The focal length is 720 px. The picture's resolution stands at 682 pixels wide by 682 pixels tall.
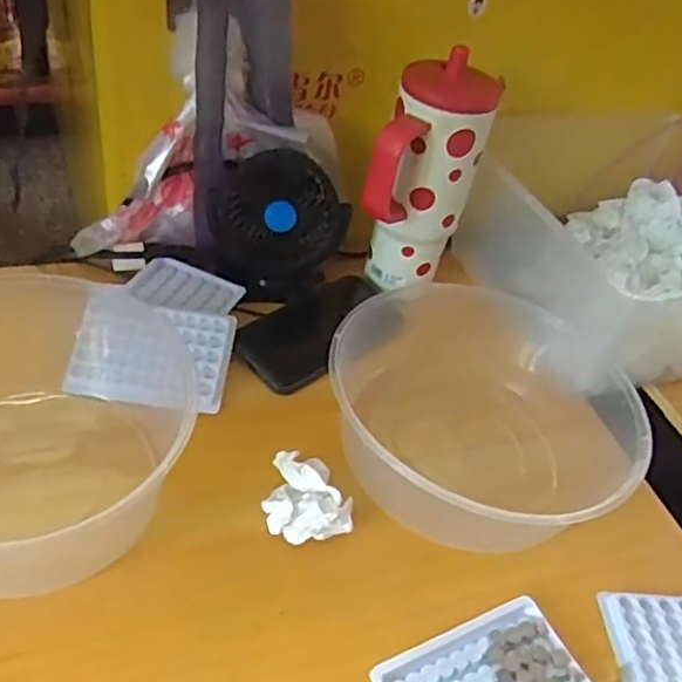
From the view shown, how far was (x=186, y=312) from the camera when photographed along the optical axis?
24.72 inches

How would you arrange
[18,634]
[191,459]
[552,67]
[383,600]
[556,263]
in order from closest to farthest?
[18,634], [383,600], [191,459], [556,263], [552,67]

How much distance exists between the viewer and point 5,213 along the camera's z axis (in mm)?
1732

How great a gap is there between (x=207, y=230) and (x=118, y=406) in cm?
19.3

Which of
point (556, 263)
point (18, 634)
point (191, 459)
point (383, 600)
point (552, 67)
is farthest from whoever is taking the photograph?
point (552, 67)

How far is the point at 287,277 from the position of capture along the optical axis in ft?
2.268

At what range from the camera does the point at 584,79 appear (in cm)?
87.1

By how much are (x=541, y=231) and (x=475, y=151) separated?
9.2 cm

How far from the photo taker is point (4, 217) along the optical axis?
1727mm

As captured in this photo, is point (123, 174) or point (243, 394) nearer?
point (243, 394)

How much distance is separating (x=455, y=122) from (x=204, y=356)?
28.4 centimetres

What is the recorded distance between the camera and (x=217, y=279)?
0.684 meters

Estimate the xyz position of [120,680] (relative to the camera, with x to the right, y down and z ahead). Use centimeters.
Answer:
(-13.4, 20.6, 42.3)

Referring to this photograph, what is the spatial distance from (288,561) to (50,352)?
0.872 feet

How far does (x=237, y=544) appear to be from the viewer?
50.3 cm

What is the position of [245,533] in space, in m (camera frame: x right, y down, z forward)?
(-0.069, 0.139, 0.510)

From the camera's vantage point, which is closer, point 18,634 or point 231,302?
point 18,634

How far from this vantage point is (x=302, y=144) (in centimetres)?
63.7

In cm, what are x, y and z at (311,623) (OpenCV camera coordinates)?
(-2.0, 18.8, 46.9)

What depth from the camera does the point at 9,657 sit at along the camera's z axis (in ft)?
1.388

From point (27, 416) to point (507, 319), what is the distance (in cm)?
41.6

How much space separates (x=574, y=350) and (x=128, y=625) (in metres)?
0.443

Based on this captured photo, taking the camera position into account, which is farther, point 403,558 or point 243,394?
point 243,394
